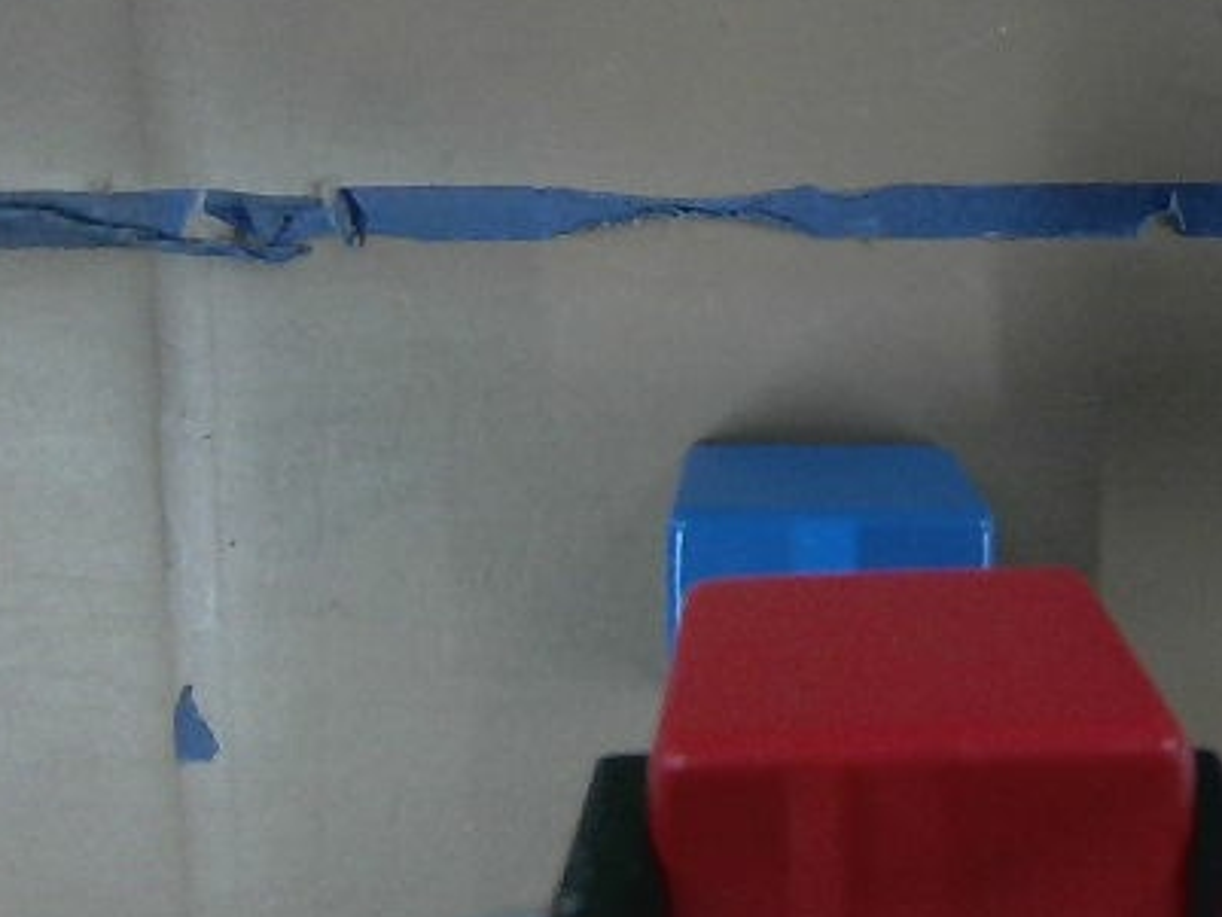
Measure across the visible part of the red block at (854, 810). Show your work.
Real span ≈ 5.0 cm
Edges: (650, 810), (1190, 810)
Apparent span = 1190 - 650 = 540 px
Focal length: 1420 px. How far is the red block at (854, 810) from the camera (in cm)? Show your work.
Depth = focal length × real span / apparent span = 1420 × 5.0 / 540 = 13.1 cm
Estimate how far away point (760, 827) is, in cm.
12.9
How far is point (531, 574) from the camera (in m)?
0.264
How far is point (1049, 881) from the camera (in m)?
0.131
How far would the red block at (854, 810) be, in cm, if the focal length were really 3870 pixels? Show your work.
Depth = focal length × real span / apparent span = 3870 × 5.0 / 540 = 35.8 cm
